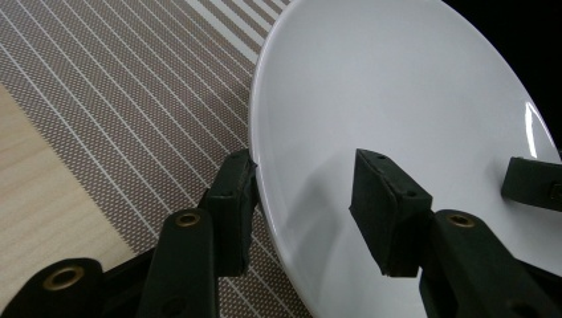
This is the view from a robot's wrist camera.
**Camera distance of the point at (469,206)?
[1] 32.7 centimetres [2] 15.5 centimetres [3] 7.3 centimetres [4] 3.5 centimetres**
[2] 15.5 centimetres

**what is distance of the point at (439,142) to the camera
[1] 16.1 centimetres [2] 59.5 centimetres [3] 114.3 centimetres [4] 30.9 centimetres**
[1] 16.1 centimetres

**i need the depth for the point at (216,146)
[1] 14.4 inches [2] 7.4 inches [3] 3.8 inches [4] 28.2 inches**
[2] 7.4 inches

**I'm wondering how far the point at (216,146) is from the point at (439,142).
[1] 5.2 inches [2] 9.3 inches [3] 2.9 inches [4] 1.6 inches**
[1] 5.2 inches

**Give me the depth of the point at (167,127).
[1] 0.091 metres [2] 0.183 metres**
[2] 0.183 metres

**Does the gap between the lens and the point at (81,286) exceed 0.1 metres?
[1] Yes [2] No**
[2] No

